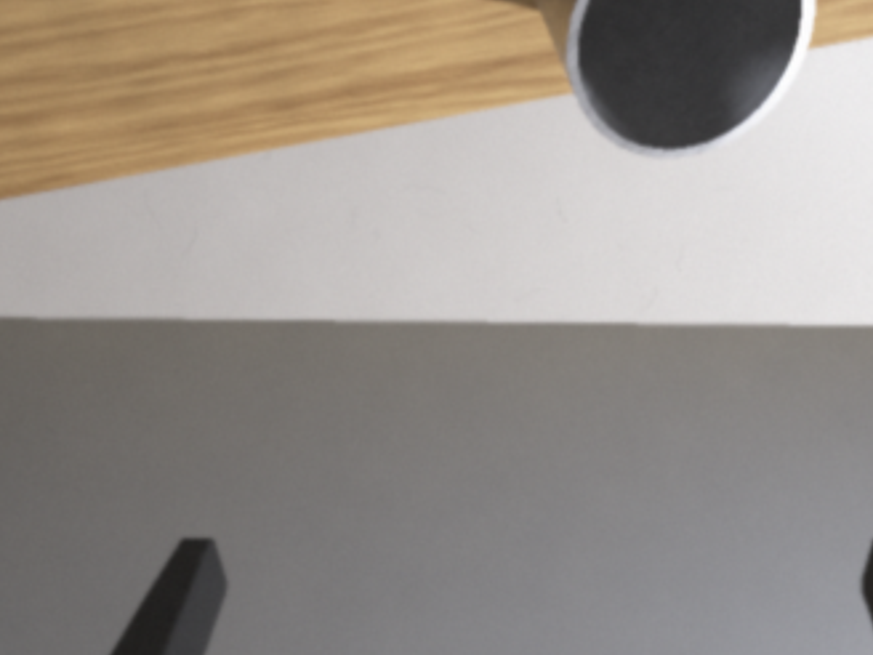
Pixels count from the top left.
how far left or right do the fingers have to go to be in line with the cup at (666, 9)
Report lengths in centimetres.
4.6 centimetres right
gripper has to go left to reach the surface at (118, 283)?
Yes
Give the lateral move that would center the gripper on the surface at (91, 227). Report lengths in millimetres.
181 millimetres left
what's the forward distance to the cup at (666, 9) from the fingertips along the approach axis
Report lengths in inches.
Roughly 10.0 inches
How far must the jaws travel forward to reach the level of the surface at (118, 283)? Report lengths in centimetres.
Roughly 22.4 centimetres
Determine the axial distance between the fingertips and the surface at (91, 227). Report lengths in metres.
Roughly 0.223 metres
